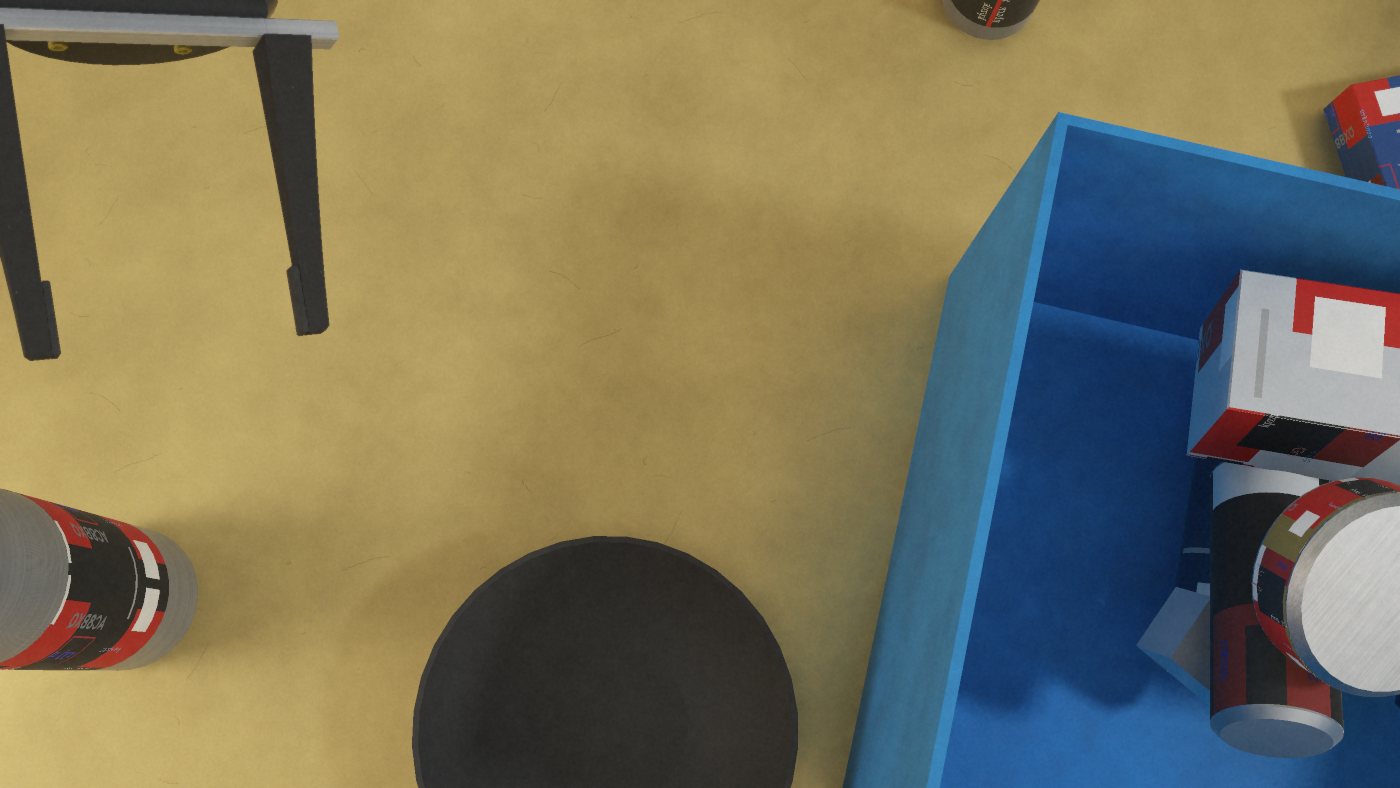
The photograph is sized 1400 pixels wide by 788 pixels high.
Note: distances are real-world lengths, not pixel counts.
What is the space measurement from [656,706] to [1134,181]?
353 millimetres

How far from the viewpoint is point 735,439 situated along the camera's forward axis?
71.7cm

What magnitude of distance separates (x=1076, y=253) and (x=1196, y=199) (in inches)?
3.72

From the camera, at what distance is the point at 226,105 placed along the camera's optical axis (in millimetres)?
755

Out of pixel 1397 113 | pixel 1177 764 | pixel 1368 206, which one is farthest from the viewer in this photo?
pixel 1397 113

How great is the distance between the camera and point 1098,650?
69.2 cm

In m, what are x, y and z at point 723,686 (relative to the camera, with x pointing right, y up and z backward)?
(0.012, -0.152, -0.675)

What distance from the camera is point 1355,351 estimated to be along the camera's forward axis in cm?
55.0

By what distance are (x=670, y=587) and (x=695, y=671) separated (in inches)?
1.97

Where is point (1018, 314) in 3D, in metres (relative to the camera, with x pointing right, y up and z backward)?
(0.124, 0.031, -0.507)

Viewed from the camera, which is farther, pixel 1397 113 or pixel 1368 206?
pixel 1397 113

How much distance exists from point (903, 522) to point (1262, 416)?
0.654 feet

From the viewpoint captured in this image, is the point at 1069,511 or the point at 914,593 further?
the point at 1069,511

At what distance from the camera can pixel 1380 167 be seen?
0.720 meters

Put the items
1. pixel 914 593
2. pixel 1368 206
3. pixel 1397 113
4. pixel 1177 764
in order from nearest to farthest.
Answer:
pixel 1368 206, pixel 914 593, pixel 1177 764, pixel 1397 113

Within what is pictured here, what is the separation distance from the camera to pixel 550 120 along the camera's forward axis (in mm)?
756

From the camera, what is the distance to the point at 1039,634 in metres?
0.694

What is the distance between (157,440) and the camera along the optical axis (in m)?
0.713

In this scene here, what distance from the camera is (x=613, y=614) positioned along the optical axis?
686mm

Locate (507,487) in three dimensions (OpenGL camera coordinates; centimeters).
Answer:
(-10.5, -5.1, -71.0)

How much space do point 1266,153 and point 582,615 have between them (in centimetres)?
47.5

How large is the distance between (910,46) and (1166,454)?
27.8cm
